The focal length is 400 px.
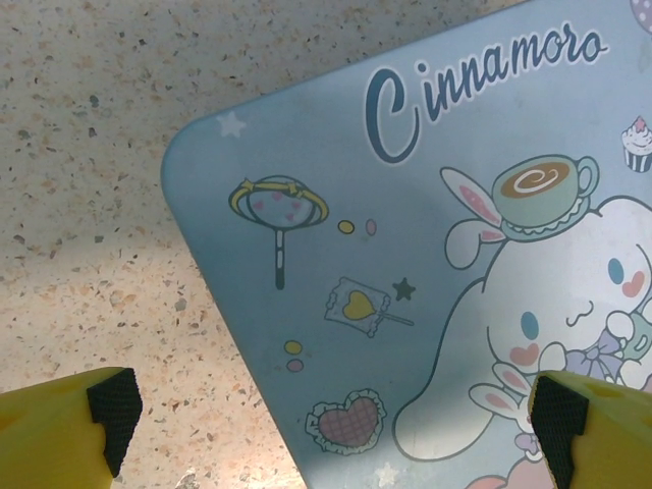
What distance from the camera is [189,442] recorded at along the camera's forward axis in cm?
15.6

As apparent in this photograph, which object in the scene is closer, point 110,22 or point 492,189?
point 492,189

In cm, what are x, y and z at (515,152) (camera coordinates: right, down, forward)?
(5.2, -2.5, 10.8)

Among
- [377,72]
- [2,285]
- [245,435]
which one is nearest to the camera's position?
[377,72]

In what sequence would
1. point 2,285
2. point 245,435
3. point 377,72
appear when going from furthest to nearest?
1. point 245,435
2. point 2,285
3. point 377,72

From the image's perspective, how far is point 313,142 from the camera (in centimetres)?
9.3

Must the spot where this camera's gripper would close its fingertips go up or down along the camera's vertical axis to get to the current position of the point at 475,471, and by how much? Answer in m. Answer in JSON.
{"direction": "down", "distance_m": 0.026}

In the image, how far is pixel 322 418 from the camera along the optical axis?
0.094m

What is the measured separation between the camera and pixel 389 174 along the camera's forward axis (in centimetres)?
9.8

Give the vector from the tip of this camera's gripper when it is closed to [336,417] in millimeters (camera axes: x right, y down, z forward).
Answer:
(1, 7, 2)

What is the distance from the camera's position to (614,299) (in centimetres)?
11.7

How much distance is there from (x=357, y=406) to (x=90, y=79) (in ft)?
0.490

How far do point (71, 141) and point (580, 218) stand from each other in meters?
0.174

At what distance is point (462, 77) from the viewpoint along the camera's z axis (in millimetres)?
104

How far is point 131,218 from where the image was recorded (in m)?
0.151

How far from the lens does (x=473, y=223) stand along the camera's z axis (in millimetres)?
104

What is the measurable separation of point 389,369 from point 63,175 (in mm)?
135

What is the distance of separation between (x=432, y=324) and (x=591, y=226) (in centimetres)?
5.8

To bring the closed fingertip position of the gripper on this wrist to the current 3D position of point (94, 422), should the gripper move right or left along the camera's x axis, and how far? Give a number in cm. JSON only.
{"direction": "left", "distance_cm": 4.8}

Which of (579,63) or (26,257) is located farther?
(26,257)

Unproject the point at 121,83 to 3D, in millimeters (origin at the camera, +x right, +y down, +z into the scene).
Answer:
(-78, -62, 151)

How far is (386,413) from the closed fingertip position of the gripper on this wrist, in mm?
16

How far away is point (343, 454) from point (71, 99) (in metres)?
0.153

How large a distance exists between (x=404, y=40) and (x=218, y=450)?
197mm

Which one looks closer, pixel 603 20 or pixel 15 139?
pixel 603 20

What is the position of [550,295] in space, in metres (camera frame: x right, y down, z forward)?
(0.063, 0.015, 0.111)

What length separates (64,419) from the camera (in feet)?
0.231
